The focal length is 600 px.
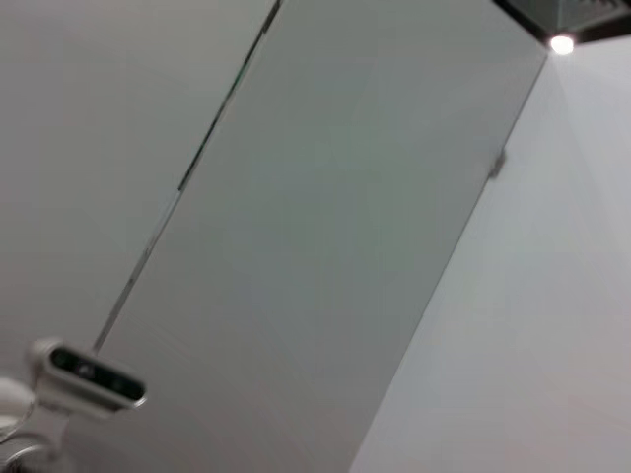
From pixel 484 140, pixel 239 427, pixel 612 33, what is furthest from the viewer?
pixel 612 33

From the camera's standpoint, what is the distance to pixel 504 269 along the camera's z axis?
2.706 ft

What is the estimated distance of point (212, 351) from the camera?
775 millimetres

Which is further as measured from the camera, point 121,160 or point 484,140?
point 484,140

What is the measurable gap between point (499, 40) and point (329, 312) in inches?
18.84

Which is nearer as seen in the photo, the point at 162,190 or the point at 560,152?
the point at 162,190

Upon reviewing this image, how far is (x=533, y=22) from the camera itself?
3.141 m

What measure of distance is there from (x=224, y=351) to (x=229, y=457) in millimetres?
145

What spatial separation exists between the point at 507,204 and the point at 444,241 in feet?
0.350

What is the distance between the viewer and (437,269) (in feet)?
2.999

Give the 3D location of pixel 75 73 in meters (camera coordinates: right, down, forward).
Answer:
(-0.282, -0.189, 0.690)

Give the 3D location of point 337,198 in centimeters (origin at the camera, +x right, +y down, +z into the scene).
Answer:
(2.1, -5.5, 82.4)

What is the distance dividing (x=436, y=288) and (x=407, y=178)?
18.0 centimetres

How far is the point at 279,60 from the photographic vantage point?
77.3cm

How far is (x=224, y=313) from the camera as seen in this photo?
2.547ft

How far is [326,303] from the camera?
0.839 meters

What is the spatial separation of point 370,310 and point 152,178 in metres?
0.359

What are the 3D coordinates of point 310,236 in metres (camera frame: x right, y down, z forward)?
(-0.017, -0.003, 0.815)

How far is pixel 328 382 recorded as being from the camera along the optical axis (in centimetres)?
85.4

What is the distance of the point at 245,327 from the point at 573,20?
2.785m

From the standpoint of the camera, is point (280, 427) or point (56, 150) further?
point (280, 427)

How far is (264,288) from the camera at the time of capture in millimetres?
796

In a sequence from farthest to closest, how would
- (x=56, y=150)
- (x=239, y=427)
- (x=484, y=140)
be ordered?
(x=484, y=140)
(x=239, y=427)
(x=56, y=150)
